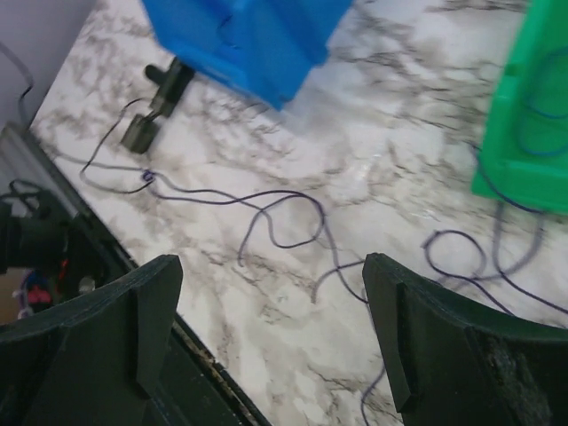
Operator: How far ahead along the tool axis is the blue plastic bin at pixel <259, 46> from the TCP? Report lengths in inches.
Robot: 7.0 in more.
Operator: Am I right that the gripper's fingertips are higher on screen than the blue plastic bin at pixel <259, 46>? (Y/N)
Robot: N.
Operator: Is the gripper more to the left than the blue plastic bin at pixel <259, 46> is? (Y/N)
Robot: N
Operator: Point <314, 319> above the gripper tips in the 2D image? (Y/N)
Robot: N.
